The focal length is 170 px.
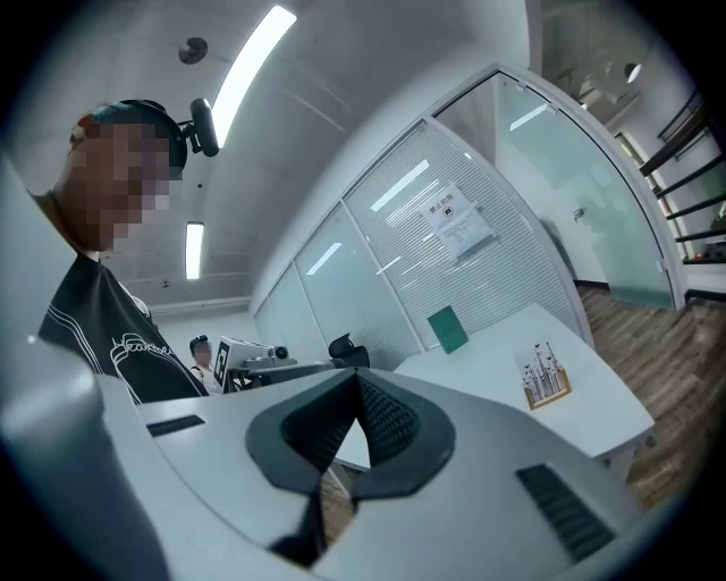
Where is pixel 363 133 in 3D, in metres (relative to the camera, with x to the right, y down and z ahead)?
(0.015, -1.642, 1.476)

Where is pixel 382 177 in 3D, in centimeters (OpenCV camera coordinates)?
(18.7, -98.6, 139.4)

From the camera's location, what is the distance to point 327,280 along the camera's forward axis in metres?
1.906

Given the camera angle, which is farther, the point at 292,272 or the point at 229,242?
the point at 229,242

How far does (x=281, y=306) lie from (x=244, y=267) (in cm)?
183.5

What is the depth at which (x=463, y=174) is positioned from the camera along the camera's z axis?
100.2cm

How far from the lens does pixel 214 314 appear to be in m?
3.114

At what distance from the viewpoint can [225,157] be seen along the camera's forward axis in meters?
1.691

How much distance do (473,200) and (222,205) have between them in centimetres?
343.8

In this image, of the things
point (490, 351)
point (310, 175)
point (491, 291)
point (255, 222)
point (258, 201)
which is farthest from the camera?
point (255, 222)

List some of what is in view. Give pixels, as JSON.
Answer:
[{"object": "holder", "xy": [547, 380]}]

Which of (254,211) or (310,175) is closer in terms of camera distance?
(310,175)

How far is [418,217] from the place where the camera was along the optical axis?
1.246 meters

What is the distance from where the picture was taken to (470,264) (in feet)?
3.461

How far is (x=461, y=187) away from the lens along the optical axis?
102.8 centimetres

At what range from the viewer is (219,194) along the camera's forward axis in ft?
6.799

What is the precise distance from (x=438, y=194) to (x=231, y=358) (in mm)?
1423

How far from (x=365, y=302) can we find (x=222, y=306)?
3.384 metres
